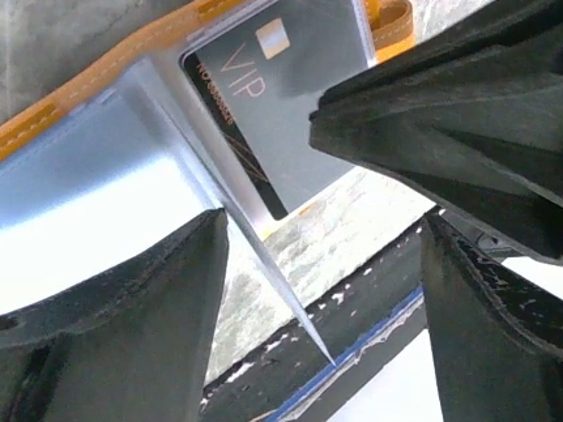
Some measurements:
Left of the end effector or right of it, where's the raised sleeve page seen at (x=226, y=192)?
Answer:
Left
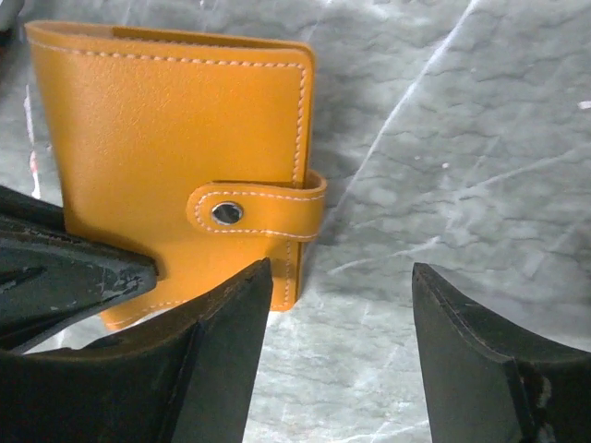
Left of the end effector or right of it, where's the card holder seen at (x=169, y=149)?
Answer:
Left
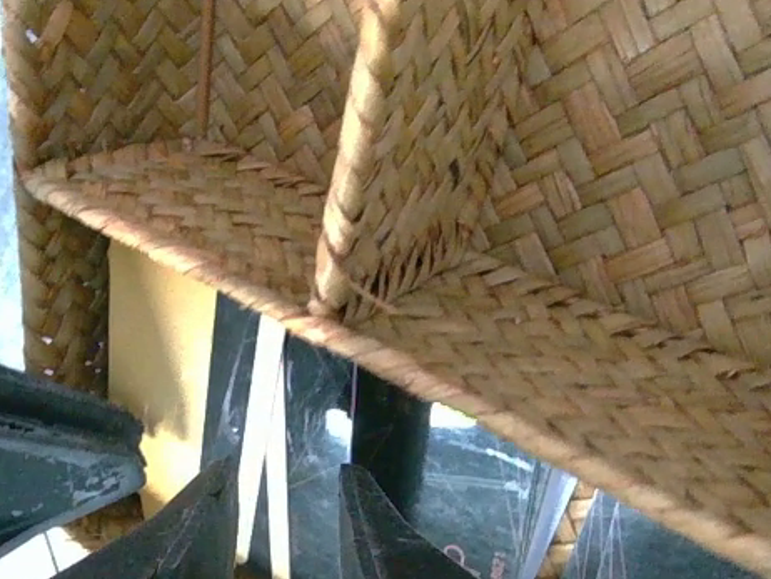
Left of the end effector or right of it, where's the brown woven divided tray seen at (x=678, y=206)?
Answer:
Right
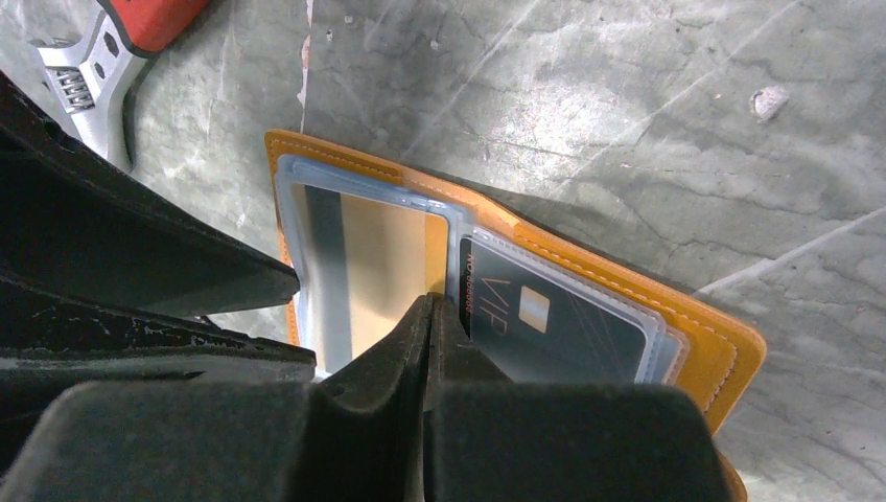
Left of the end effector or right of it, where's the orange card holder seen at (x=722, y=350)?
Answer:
Right
